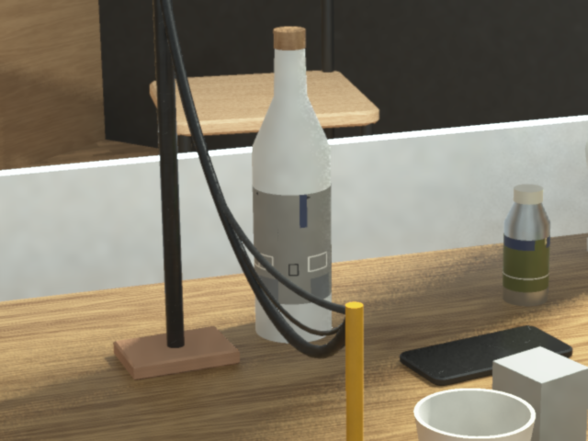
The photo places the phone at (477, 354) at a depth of 152 cm.
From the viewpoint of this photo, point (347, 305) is 110 cm away.
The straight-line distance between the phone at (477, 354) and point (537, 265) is 17 cm.
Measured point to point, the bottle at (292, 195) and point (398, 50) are 280 cm apart.
